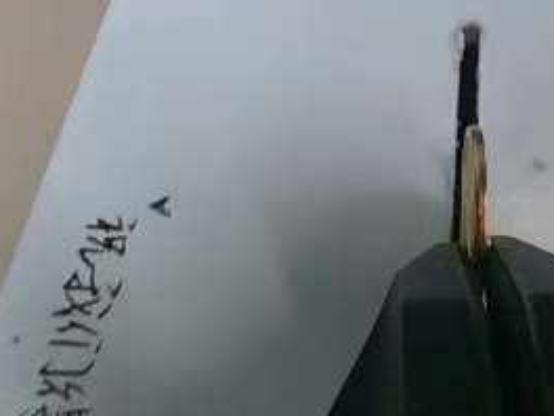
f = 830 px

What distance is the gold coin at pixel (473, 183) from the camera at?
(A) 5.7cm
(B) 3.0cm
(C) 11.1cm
C

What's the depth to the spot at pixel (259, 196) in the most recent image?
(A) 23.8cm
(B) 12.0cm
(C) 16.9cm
B

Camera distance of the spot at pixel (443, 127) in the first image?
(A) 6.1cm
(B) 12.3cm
B

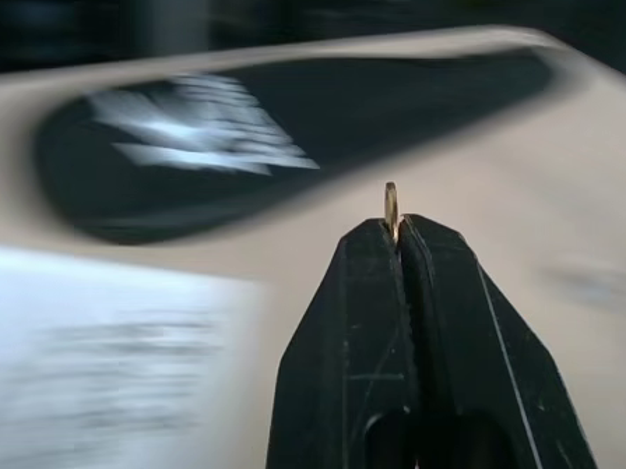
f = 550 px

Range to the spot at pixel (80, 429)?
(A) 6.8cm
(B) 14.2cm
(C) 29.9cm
B

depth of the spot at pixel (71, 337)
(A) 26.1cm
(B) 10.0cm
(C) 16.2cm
C

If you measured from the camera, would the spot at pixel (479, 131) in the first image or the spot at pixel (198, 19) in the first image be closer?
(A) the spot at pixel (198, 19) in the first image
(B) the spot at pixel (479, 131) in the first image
B

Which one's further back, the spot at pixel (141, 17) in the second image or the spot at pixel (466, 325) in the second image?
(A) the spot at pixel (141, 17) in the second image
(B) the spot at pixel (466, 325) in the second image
A

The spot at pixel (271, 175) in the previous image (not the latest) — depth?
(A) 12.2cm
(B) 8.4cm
A

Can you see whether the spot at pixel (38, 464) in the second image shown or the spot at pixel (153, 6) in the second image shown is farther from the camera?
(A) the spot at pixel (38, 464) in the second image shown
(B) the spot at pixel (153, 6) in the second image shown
B

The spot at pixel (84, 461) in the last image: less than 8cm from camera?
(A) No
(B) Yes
A

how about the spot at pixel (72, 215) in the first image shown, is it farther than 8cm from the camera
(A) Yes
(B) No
A

